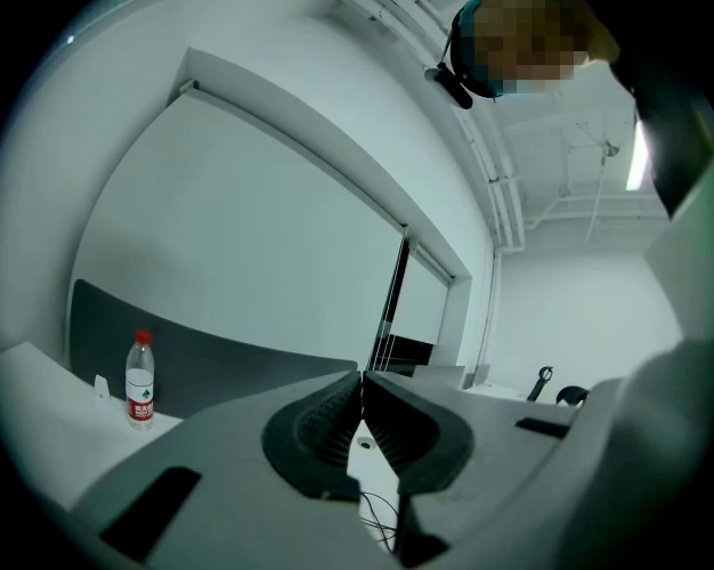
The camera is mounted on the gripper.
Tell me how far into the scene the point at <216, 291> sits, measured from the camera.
43.0 cm
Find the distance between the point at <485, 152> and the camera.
103.0 cm
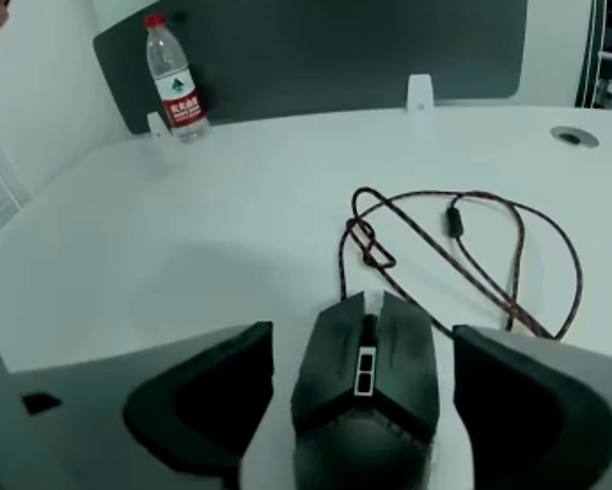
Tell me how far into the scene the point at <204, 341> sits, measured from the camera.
7.3 cm
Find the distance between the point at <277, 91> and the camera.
40.3 cm
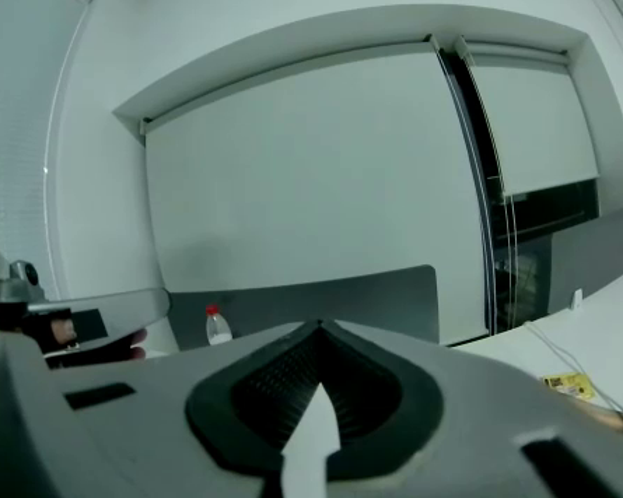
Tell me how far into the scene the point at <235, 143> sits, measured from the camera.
65.3 cm
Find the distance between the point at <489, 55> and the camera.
44.6 cm
